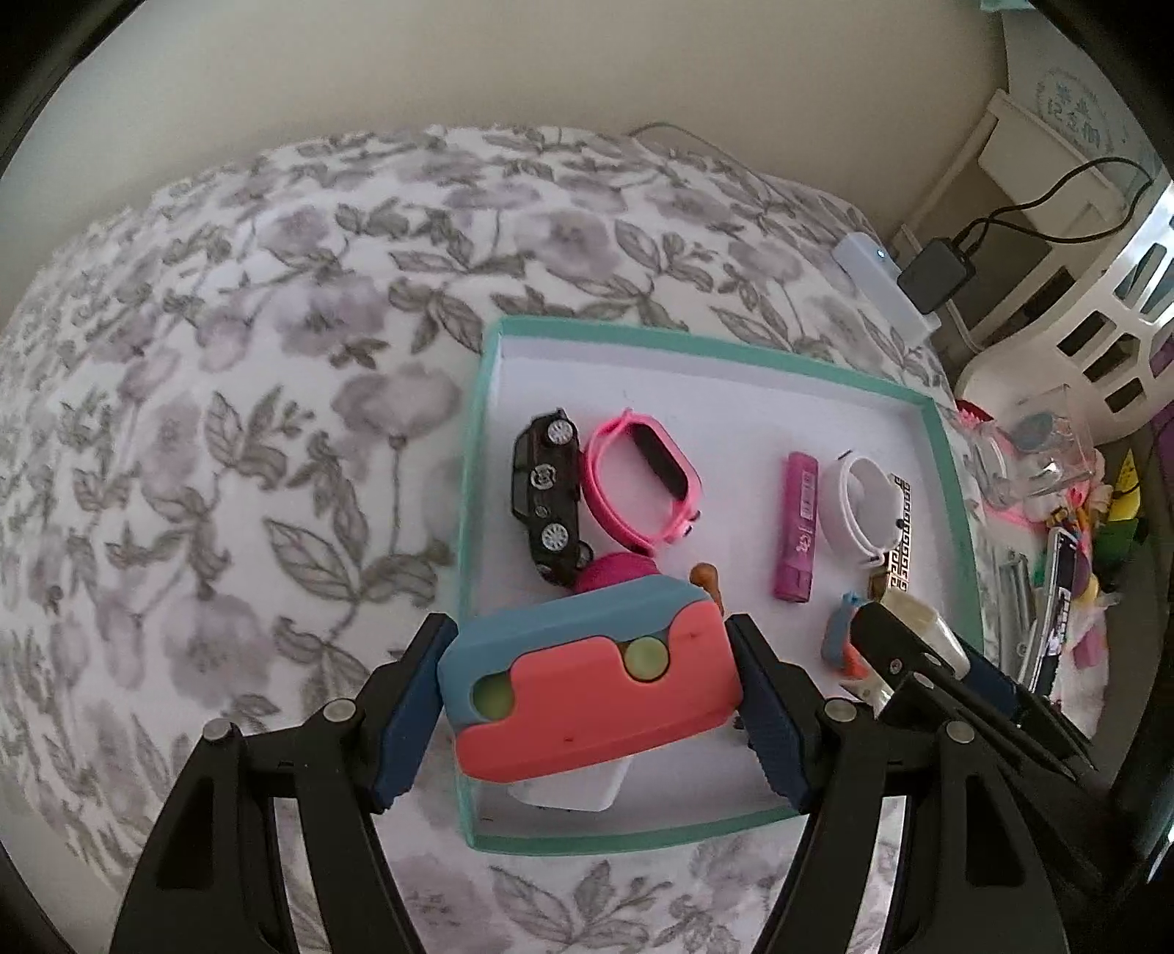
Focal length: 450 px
<question>Moving the floral cloth located at x=238, y=372 horizontally to reach the pink watch located at x=658, y=448: right or left?</question>
<answer>Right.</answer>
<question>I need the floral cloth located at x=238, y=372 at the black toy car located at x=544, y=492. Do I move it left or right in the picture?</question>
<answer>Right.</answer>
<question>Is the black toy car located at x=544, y=492 too broad to fit between fingers with a 60 millimetres opening? (yes/no)</question>
<answer>No.</answer>
